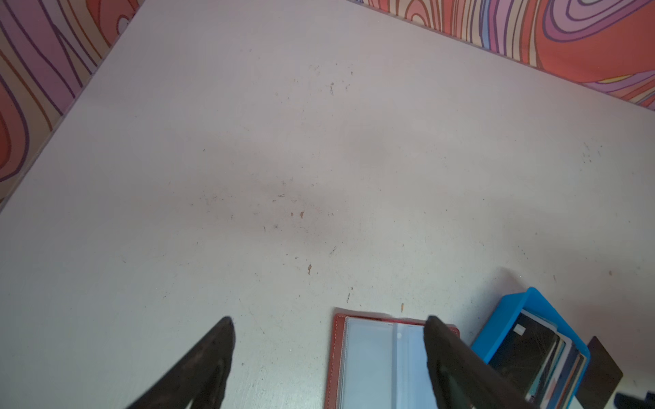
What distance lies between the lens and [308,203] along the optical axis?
0.30 meters

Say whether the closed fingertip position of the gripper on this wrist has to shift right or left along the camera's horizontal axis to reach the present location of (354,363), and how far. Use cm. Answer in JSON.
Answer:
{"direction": "right", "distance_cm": 2.8}

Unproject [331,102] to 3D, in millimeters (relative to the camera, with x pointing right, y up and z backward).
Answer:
(4, 145, -359)

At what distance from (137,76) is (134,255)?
0.23m

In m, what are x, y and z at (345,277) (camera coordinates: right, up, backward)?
(0.020, -0.088, -0.280)

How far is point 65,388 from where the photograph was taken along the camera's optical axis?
0.21 m

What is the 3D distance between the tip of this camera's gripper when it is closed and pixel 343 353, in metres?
0.19

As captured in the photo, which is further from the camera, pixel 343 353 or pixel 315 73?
pixel 315 73

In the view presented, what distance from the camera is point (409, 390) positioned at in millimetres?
254

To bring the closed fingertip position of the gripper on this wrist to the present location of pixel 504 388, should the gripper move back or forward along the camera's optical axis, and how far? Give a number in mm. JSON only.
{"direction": "back", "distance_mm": 34}

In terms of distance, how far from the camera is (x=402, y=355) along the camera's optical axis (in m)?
0.26

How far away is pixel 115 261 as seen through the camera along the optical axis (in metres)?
0.24

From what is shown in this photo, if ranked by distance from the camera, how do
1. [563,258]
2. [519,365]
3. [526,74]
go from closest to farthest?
1. [519,365]
2. [563,258]
3. [526,74]

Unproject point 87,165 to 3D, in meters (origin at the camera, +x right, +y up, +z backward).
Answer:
(-0.282, 0.039, -0.266)

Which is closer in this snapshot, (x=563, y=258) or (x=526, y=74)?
(x=563, y=258)

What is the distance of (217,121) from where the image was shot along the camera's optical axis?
1.027 ft

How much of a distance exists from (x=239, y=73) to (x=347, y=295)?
33.2 centimetres

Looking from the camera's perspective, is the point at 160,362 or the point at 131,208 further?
the point at 131,208

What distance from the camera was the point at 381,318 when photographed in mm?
270

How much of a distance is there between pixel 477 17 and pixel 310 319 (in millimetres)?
603

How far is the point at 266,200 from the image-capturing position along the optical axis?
11.46 inches

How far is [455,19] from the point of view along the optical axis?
1.541 feet

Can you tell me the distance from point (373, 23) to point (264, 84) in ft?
0.83

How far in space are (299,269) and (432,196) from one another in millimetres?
215

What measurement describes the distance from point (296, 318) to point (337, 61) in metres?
0.37

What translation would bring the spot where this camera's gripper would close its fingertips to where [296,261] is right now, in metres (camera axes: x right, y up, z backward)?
(-0.039, -0.017, -0.181)

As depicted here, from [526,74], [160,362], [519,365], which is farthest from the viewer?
[526,74]
